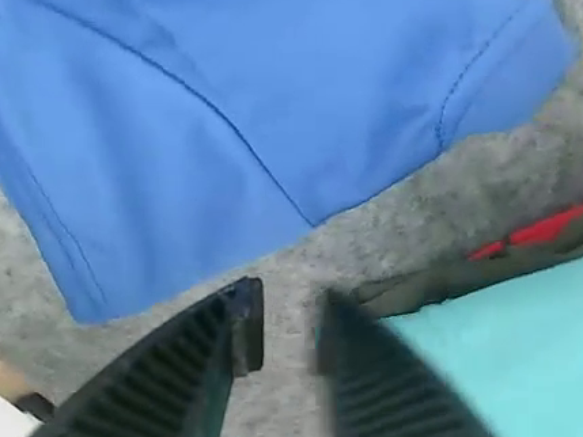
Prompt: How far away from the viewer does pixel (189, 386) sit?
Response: 10 cm.

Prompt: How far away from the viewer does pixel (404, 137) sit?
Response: 24 cm.

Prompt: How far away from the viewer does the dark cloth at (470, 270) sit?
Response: 24 cm.

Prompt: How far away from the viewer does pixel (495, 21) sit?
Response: 23 cm.

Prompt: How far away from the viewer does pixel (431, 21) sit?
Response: 23 cm.

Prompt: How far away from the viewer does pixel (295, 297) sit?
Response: 26 cm.

